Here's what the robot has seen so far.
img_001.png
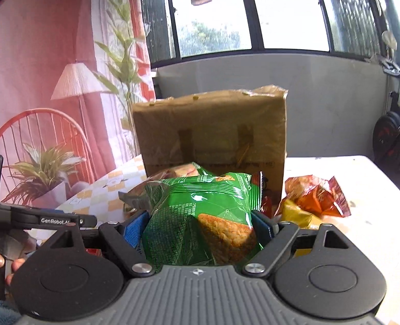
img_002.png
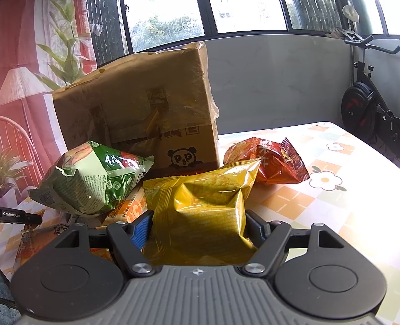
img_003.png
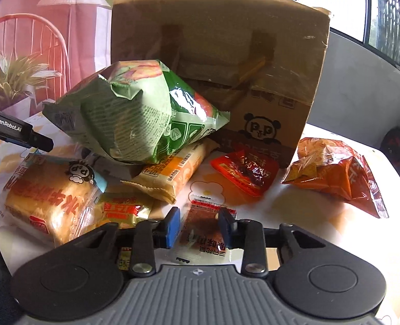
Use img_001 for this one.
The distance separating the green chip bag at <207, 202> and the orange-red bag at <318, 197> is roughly 0.260m.
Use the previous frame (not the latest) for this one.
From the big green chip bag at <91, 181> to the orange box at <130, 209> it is 0.079m.
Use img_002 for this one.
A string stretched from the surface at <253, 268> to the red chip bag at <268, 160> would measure 0.200m.
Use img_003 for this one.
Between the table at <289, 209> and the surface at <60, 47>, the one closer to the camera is the table at <289, 209>.
